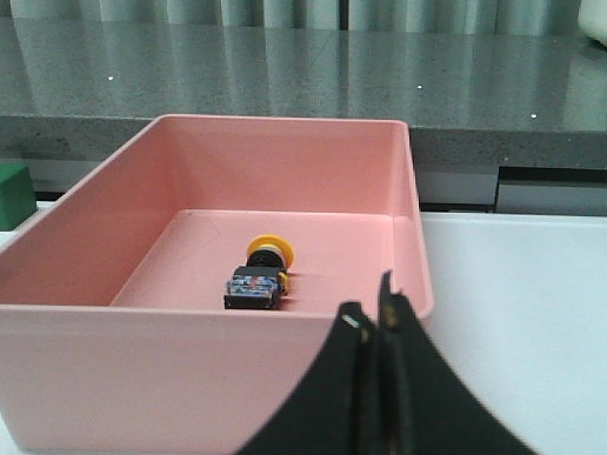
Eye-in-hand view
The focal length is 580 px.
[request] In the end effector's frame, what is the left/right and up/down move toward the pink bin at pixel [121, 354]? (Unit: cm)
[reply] left 12.5cm, down 11.0cm
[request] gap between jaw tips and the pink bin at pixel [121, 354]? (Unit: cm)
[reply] 21.9cm
